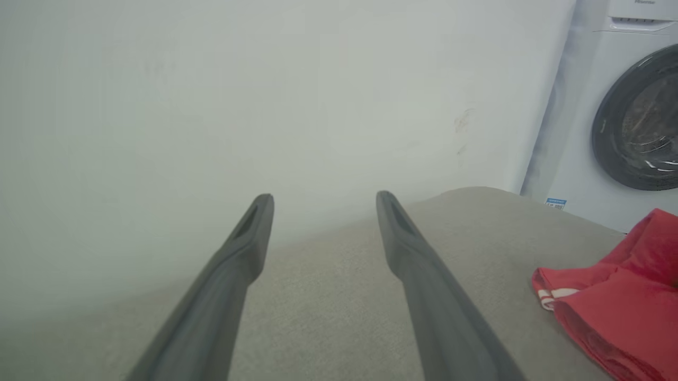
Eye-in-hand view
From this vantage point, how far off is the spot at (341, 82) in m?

0.500 m.

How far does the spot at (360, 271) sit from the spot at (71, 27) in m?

0.463 m.

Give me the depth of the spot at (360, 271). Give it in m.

0.319 m.

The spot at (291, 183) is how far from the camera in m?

0.512 m.

